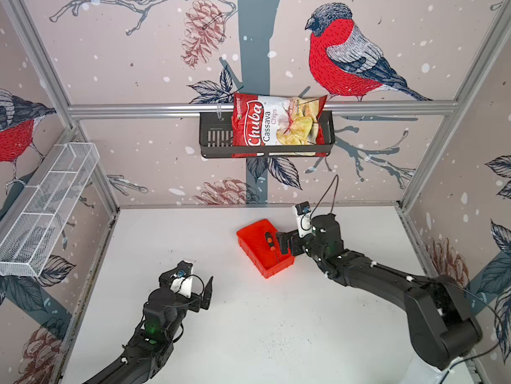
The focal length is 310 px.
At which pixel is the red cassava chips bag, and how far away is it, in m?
(258, 120), 0.891 m
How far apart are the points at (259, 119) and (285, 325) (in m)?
0.611
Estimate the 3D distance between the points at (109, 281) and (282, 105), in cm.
79.1
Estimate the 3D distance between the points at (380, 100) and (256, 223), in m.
0.558
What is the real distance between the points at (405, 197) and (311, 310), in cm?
65.2
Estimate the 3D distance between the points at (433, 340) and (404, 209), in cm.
90.7
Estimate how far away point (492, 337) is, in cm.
84.6
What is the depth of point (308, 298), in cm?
96.5
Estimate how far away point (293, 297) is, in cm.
97.4
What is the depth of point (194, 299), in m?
0.756
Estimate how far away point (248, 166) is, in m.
1.150
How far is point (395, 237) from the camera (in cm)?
113.9
